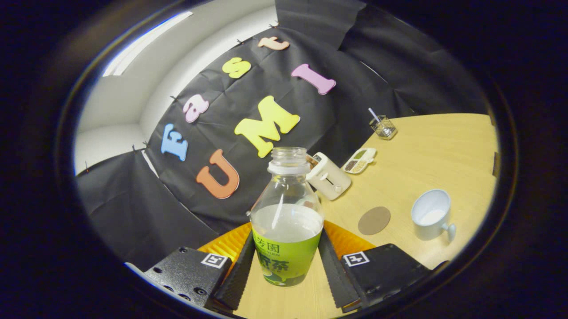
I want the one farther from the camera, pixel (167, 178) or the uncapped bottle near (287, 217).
pixel (167, 178)
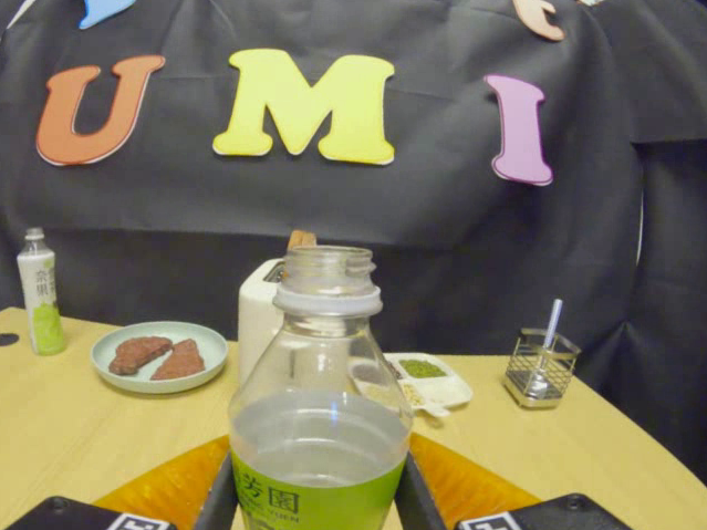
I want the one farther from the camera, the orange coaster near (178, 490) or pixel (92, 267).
pixel (92, 267)
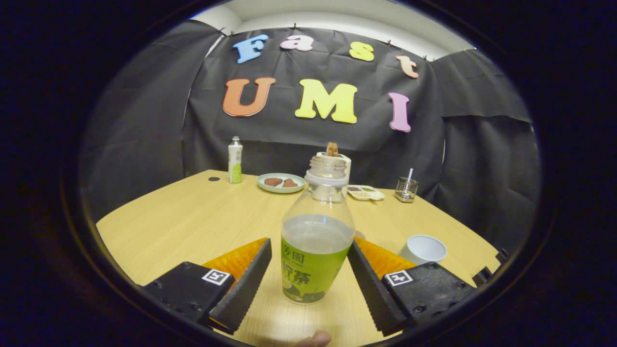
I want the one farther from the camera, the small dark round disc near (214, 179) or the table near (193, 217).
the small dark round disc
